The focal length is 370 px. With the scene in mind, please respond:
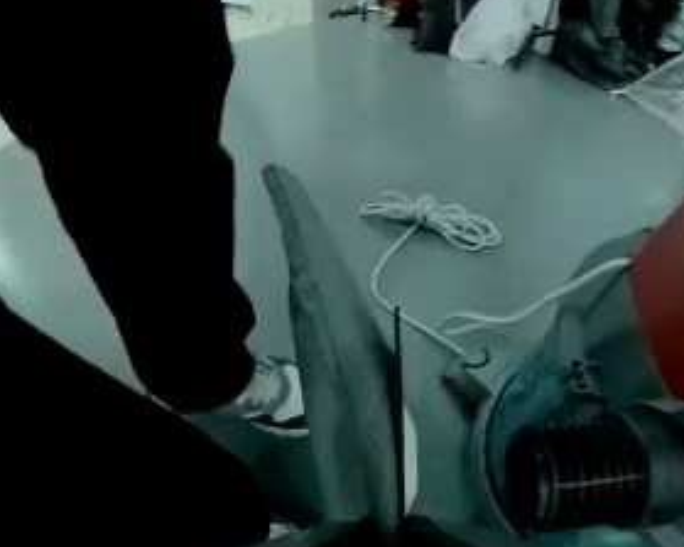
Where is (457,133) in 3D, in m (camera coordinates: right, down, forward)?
(0.339, -0.433, 1.077)

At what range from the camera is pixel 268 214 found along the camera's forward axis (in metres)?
0.86

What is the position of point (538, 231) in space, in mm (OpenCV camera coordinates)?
(446, -107, 784)

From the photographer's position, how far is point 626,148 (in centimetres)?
107.0

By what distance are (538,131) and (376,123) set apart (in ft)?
1.75

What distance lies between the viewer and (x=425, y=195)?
0.88 metres

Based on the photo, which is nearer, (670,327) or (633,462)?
(633,462)

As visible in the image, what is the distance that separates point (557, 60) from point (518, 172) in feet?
4.08

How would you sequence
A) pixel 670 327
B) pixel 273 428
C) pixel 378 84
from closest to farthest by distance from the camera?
1. pixel 670 327
2. pixel 273 428
3. pixel 378 84

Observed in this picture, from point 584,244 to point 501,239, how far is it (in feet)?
0.69

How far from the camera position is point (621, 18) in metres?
1.59

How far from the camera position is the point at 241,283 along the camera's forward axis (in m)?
0.73

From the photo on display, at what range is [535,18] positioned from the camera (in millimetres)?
1413

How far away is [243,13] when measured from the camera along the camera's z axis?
2.68 metres

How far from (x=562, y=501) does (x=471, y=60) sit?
1.86 metres

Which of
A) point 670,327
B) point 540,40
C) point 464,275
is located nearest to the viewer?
point 670,327

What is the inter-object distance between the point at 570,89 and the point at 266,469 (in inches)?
71.04

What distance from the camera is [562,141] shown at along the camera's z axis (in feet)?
3.52

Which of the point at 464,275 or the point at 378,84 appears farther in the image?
the point at 378,84

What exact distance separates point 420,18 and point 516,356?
1.67 metres

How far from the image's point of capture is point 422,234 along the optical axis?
784 millimetres

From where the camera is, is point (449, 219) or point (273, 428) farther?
point (449, 219)

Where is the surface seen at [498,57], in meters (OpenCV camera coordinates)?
(0.683, -1.015, 1.523)
